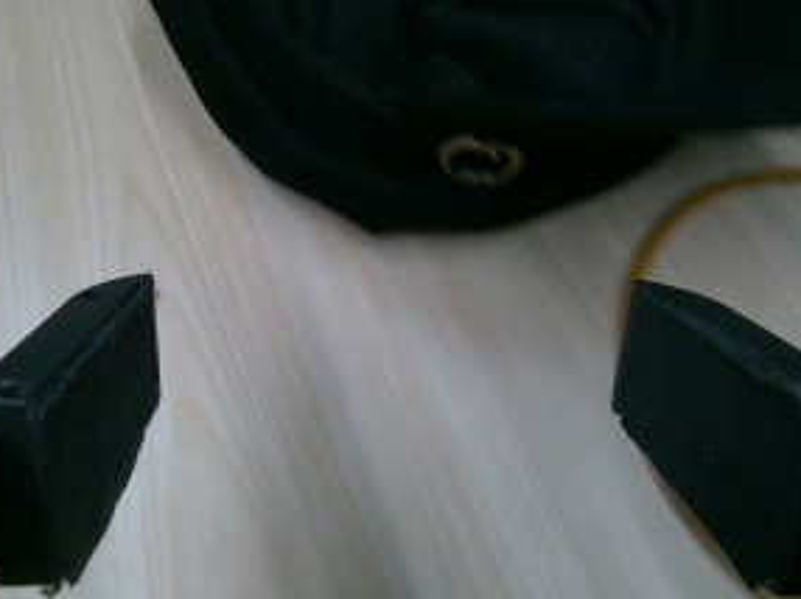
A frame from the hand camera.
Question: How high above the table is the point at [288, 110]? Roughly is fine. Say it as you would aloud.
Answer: three centimetres

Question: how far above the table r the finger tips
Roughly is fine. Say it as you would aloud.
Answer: seven centimetres

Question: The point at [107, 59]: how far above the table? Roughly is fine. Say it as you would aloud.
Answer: zero centimetres

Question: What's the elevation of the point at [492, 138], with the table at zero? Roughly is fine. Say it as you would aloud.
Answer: four centimetres

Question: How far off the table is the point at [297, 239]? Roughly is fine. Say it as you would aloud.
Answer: zero centimetres

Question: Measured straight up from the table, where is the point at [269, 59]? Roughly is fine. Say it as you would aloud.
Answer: four centimetres

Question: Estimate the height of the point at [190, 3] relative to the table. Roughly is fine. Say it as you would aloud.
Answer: three centimetres

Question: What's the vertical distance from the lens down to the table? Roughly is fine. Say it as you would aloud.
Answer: seventeen centimetres

